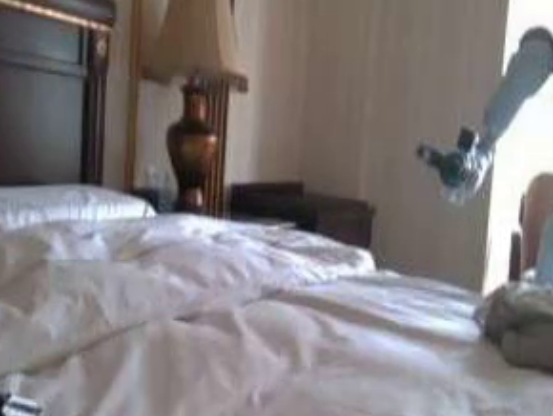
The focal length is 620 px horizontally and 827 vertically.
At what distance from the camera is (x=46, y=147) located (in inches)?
81.18

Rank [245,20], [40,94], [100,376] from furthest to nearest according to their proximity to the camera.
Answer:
[245,20], [40,94], [100,376]

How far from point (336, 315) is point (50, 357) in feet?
1.99

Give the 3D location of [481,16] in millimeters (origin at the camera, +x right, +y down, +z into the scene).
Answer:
(1124, -785, 3470)

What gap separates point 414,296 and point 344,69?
8.000ft

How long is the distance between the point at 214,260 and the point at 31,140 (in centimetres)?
100.2

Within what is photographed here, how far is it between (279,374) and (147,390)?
20.7 cm

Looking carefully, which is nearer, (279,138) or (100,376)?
(100,376)

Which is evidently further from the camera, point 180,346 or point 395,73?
point 395,73

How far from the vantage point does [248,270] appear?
4.392ft

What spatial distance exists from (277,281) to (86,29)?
1.20 m

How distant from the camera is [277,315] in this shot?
1.15 meters

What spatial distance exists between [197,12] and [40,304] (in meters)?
1.64

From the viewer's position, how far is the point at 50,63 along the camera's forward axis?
204.6cm

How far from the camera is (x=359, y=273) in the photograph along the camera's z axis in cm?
166.7

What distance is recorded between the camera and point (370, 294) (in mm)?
1451

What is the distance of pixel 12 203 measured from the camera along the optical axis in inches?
61.40

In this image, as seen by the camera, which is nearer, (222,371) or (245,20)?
(222,371)

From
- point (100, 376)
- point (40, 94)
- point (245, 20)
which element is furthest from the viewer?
point (245, 20)

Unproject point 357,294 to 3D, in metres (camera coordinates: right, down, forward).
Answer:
(0.185, 0.151, 1.421)

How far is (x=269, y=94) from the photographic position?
3541mm

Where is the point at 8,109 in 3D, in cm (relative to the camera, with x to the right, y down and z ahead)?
(-83.8, -22.9, 191.5)

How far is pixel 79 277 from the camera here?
99.7 cm
